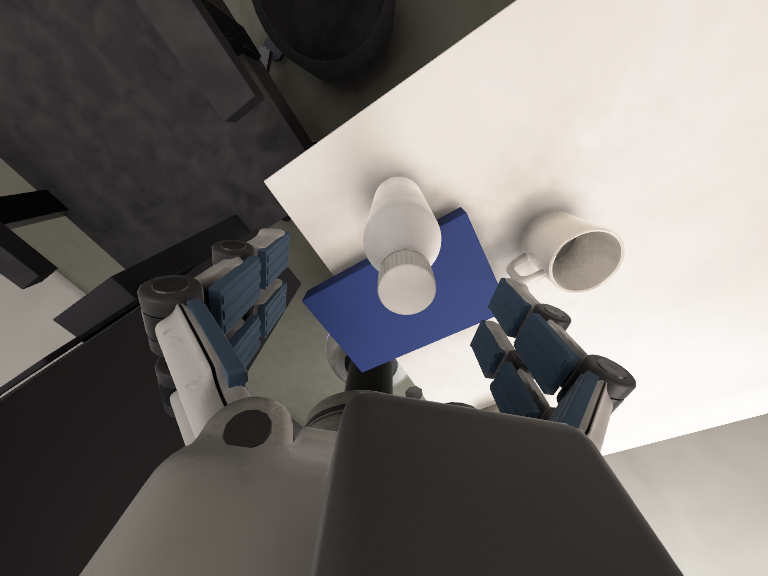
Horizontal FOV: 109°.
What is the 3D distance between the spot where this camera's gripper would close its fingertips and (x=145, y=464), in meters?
0.161

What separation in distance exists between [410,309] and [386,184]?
0.216 meters

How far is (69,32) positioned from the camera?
1.525 feet

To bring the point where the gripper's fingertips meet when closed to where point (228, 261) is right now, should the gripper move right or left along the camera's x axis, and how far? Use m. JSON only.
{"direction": "left", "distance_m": 0.059}

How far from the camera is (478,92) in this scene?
0.332 metres

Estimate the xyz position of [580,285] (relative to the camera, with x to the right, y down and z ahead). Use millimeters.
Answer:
(258, -3, 362)

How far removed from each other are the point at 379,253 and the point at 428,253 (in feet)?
0.120

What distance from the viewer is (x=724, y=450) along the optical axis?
1.608 meters

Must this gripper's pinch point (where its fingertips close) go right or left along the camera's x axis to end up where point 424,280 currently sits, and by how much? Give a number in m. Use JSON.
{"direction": "right", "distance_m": 0.021}

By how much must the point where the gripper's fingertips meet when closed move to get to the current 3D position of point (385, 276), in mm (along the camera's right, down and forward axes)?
(-2, -12, 14)

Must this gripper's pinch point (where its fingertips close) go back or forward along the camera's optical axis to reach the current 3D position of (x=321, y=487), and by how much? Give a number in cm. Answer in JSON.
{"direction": "back", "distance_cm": 10.8}

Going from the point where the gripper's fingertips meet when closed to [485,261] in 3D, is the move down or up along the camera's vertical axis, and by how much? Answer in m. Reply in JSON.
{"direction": "up", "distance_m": 0.044}

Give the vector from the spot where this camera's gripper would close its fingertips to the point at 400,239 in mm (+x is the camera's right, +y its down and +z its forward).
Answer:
(9, -40, 49)

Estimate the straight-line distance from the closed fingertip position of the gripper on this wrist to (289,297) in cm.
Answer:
22.2

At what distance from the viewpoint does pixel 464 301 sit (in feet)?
1.418

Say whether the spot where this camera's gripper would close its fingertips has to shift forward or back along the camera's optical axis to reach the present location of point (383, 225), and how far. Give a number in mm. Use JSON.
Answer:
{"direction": "forward", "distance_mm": 67}

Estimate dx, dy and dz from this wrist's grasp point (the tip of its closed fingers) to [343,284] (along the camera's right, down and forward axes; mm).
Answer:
(-65, -11, 273)

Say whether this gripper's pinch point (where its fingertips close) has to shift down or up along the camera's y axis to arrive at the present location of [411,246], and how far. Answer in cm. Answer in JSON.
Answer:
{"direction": "up", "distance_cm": 3.5}

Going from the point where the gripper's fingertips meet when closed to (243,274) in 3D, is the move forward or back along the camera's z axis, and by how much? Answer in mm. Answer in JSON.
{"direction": "back", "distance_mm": 53}

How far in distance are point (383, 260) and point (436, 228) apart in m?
0.070
